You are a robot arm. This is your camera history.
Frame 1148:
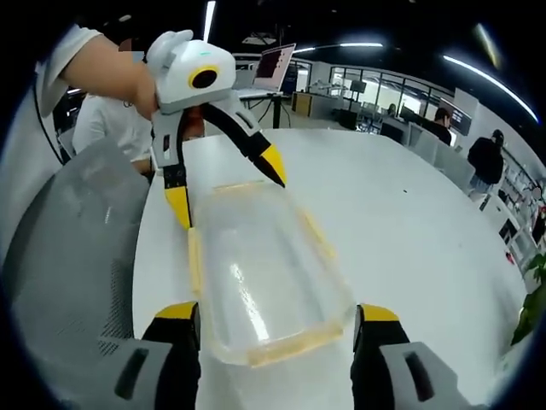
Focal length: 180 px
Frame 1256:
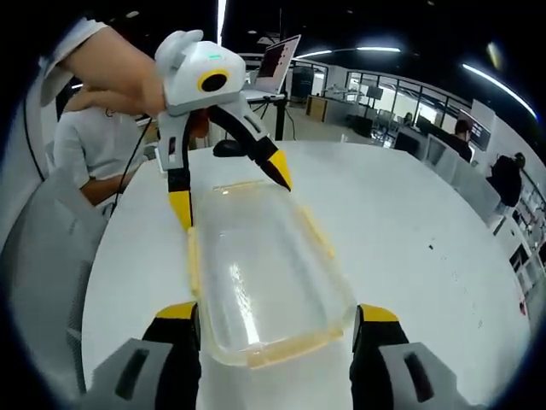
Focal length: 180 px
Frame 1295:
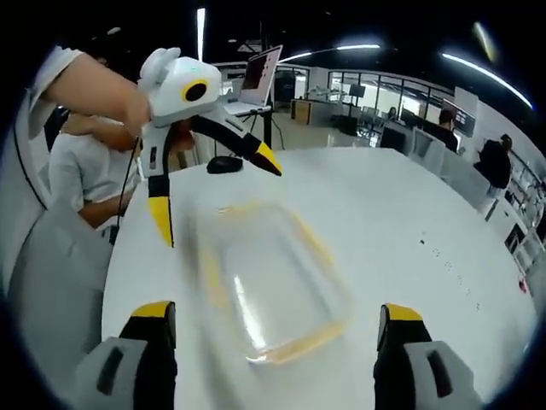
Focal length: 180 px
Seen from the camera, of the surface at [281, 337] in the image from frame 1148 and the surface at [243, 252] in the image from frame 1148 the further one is the surface at [243, 252] in the image from frame 1148.
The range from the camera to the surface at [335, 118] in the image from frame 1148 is 4421 mm.
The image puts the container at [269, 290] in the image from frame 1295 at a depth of 217 mm.
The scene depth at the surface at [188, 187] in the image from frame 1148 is 329 mm.
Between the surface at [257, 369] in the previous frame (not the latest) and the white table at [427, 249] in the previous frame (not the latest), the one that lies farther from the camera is the white table at [427, 249] in the previous frame (not the latest).
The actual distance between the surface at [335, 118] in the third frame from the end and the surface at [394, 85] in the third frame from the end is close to 2192 mm.
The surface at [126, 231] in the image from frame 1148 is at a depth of 230 mm.
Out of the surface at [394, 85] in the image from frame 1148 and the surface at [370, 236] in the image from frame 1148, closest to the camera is the surface at [370, 236] in the image from frame 1148.
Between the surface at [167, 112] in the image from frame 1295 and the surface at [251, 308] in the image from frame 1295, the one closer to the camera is the surface at [167, 112] in the image from frame 1295.
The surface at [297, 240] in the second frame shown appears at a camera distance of 198 mm.
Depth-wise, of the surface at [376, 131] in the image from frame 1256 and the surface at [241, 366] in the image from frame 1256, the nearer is the surface at [241, 366] in the image from frame 1256.
